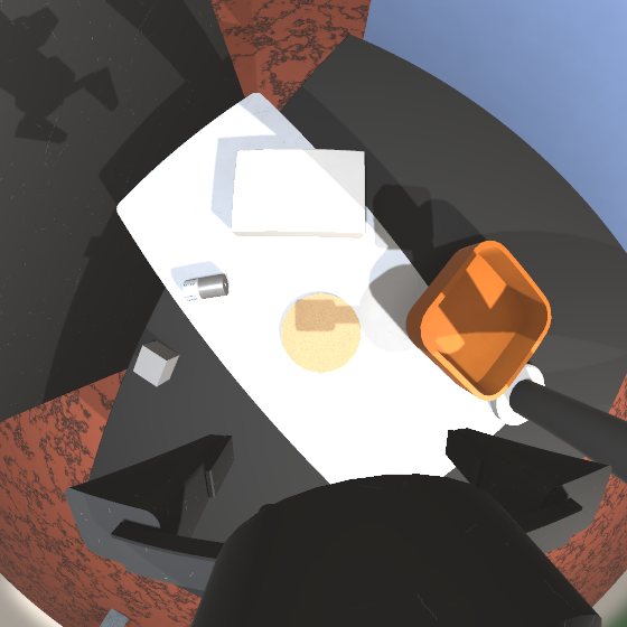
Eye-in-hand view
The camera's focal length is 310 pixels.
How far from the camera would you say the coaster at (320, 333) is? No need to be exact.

0.37 metres

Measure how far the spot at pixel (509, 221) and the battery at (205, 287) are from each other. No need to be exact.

0.41 metres

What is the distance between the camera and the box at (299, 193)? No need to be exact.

0.33 metres

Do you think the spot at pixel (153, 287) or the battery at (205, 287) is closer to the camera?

the battery at (205, 287)

